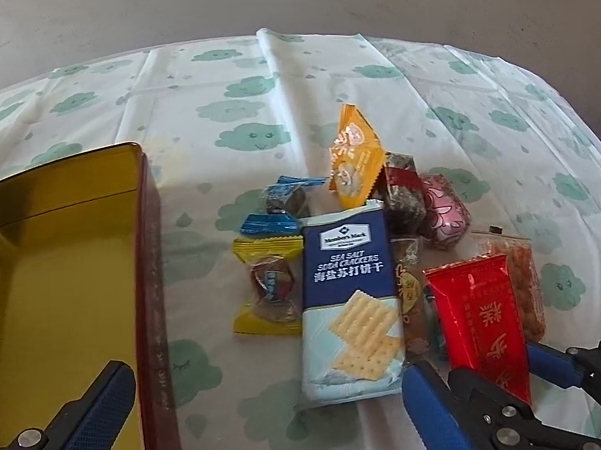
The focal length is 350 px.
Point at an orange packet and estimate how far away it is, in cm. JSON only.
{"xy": [357, 154], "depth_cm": 20.5}
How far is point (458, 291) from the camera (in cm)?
16.2
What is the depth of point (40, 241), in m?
0.235
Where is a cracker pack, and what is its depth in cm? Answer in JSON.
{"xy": [351, 303], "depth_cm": 17.7}
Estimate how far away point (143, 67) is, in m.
0.398
